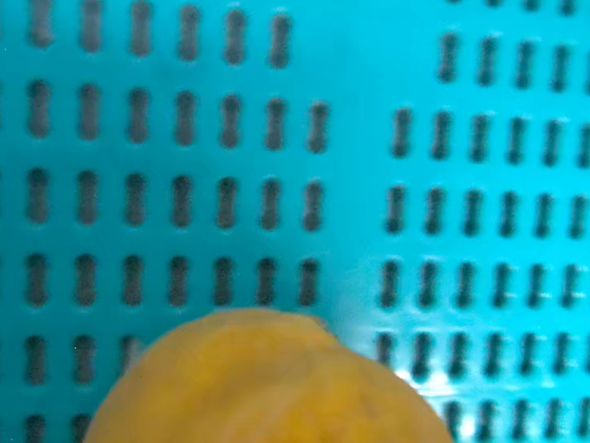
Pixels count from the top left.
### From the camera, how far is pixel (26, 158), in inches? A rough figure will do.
4 inches

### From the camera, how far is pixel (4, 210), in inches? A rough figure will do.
4 inches

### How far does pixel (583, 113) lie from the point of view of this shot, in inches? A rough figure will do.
5 inches

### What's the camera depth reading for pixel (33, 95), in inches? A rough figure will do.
4 inches

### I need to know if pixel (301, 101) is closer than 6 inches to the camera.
yes

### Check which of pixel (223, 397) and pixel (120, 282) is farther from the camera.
pixel (120, 282)

